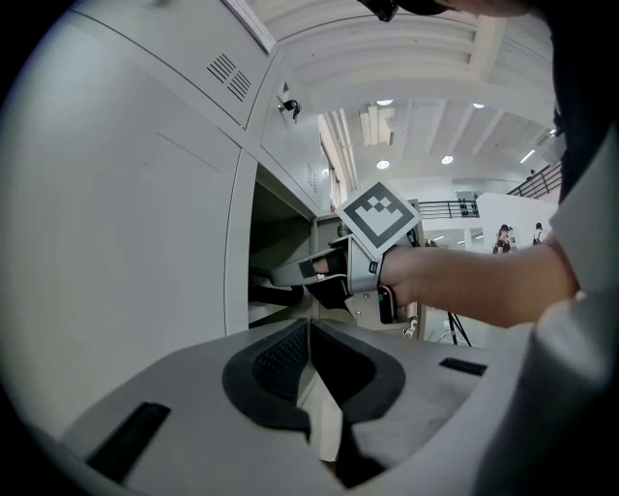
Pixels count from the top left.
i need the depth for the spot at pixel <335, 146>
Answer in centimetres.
About 417.2 centimetres.
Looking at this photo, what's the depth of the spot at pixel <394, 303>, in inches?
About 5.9 inches.
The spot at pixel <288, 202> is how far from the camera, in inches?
11.4 inches from the camera.
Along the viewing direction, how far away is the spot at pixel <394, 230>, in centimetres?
Close to 12.6 centimetres.
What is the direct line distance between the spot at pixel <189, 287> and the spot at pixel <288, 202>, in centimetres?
Roughly 23.9 centimetres in a straight line.
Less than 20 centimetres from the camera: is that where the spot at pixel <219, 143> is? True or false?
true
